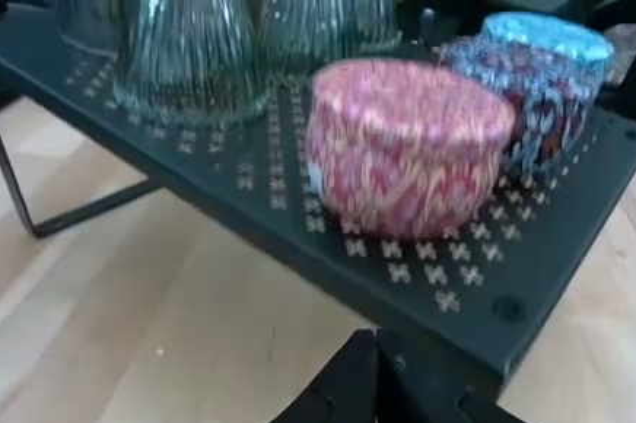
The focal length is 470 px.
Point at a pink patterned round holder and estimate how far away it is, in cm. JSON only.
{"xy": [409, 126], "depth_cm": 12.2}
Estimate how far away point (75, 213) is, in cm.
34.8
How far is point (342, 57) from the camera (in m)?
0.24
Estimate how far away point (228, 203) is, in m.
0.15
